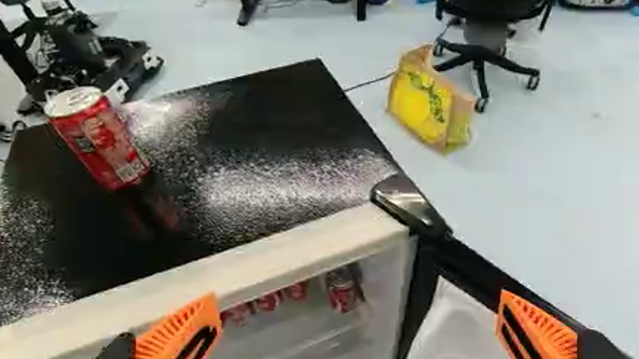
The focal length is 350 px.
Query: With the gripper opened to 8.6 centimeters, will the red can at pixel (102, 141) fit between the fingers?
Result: Yes
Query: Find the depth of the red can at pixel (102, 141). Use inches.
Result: About 14.5 inches from the camera.
